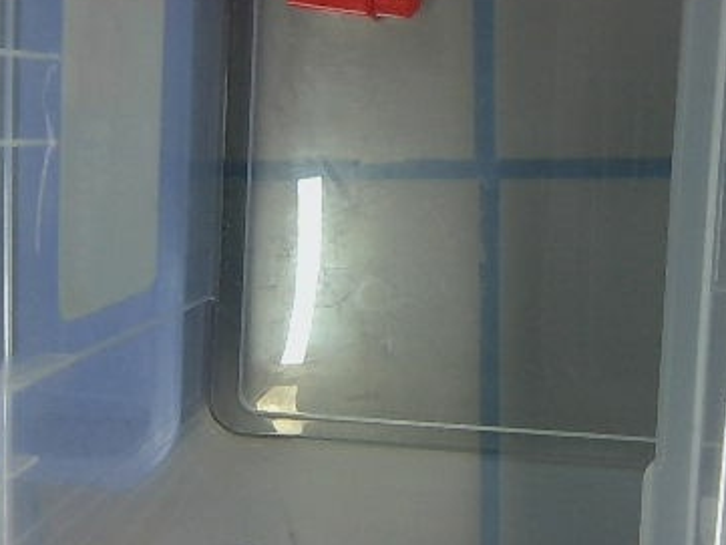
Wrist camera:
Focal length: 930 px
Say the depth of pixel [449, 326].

about 45.5 centimeters

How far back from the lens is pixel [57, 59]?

about 31.5 centimeters

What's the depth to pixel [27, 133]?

about 30.7 centimeters

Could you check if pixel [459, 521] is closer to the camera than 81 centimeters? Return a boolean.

true

